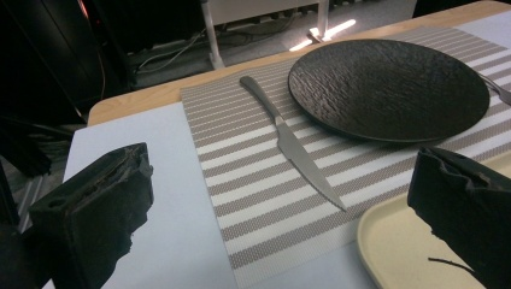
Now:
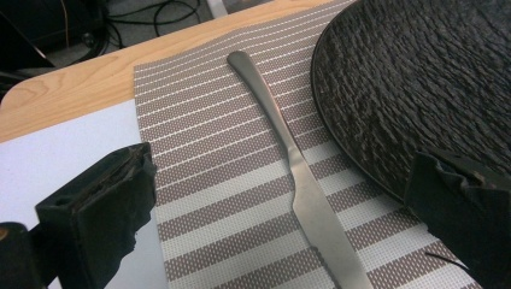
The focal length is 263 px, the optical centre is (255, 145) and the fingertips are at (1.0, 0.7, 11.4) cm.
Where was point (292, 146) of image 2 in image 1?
[278, 117]
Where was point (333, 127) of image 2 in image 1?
[302, 103]
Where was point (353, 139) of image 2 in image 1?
[315, 108]
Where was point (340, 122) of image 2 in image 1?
[306, 100]
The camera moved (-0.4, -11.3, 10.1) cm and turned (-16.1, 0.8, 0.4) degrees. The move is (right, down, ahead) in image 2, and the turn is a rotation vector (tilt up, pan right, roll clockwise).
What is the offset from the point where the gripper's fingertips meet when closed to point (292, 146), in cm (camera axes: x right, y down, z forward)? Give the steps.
Match in image 1: (278, 117)
Lens distortion: small
With the camera's turn undone = (278, 117) rotated by (16.1, -0.8, -0.4) degrees = (275, 38)
Parallax in y = 38 - 146 = -108 px
Pixels from centre = 38 - 145 = -107 px
Depth = (focal length * move down - pixels from centre * move ahead) / parallax = (263 * (-11.3) - (-107) * 10.1) / (-108) = (-2971.9 - (-1080.7)) / (-108) = -1891.2 / (-108) = 17.5 cm
Right of the camera = (x - centre x) * depth / focal length = (292 - 255) * 17.5 / 263 = 2.5 cm
Down from the camera = (y - centre y) * depth / focal length = (146 - 145) * 17.5 / 263 = 0.1 cm
From the fingertips = (right, down, depth) - fingertips = (2.5, 0.1, 17.5) - (1.0, 0.7, 11.4) = (1.5, -0.6, 6.1) cm
Between the fingers? no
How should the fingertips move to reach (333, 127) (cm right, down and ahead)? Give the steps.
Match in image 1: (302, 103)
Lens distortion: small
With the camera's turn undone = (302, 103) rotated by (16.1, -0.8, -0.4) degrees = (302, 21)
Parallax in y = 21 - 127 = -106 px
Pixels from centre = 21 - 145 = -124 px
Depth = (focal length * move down - pixels from centre * move ahead) / parallax = (263 * (-11.3) - (-124) * 10.1) / (-106) = (-2971.9 - (-1252.4)) / (-106) = -1719.5 / (-106) = 16.2 cm
Right of the camera = (x - centre x) * depth / focal length = (333 - 255) * 16.2 / 263 = 4.8 cm
Down from the camera = (y - centre y) * depth / focal length = (127 - 145) * 16.2 / 263 = -1.1 cm
From the fingertips = (right, down, depth) - fingertips = (4.8, -1.1, 16.2) - (1.0, 0.7, 11.4) = (3.8, -1.8, 4.8) cm
Between the fingers? no
